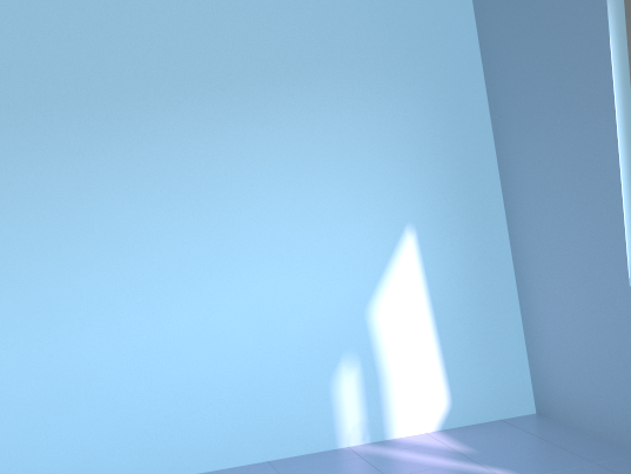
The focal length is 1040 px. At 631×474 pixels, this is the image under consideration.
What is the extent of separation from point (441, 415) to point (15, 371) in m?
1.99

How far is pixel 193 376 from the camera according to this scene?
15.4 ft

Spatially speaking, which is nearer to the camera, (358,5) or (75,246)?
(75,246)

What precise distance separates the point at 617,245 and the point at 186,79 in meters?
2.05

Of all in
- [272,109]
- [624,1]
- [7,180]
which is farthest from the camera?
[272,109]

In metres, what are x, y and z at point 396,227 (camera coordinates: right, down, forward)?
(0.39, -0.04, 5.00)

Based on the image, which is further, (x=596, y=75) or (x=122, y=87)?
(x=122, y=87)

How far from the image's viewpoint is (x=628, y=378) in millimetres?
4265

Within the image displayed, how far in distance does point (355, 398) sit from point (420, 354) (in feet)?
1.24

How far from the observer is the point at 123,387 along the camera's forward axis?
4.64 metres

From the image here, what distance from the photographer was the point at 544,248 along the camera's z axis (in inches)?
190

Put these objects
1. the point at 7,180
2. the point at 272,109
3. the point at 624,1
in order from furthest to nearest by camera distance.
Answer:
the point at 272,109 → the point at 7,180 → the point at 624,1

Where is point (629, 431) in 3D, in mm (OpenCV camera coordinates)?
(1305, 806, 4305)

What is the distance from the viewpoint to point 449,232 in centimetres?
507

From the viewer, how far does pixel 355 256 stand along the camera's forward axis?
493 centimetres

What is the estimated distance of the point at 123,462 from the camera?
466 centimetres

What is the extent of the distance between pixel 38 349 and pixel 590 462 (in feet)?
7.89

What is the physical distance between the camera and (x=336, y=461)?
4.67m

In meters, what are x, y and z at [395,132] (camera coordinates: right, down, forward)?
(0.38, -0.50, 5.04)

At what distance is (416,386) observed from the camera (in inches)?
195

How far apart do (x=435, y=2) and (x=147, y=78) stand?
1469 mm

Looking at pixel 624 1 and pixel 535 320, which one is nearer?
pixel 624 1

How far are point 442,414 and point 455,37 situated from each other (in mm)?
1844
